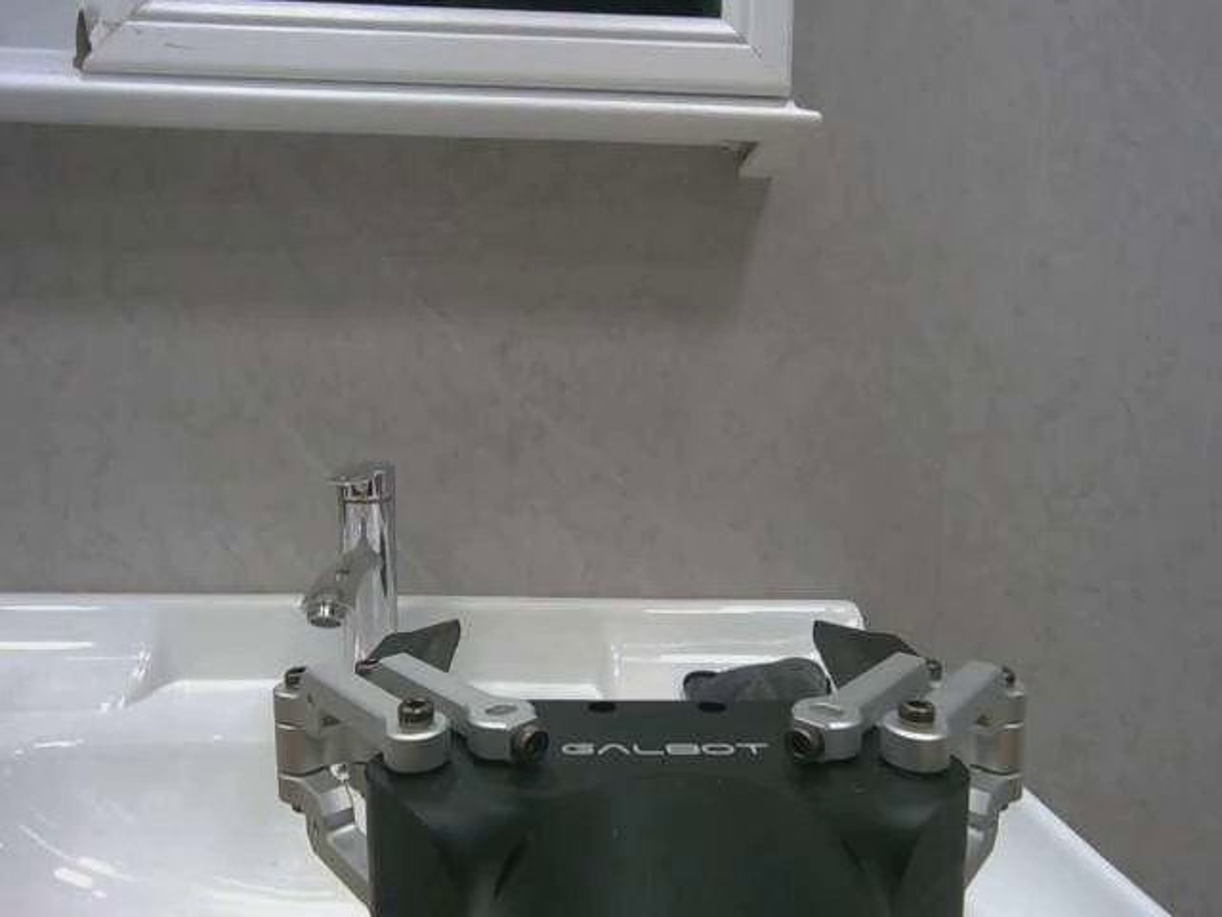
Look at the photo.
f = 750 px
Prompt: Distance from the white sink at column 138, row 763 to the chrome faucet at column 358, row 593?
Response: About 21.3 centimeters, straight-line.

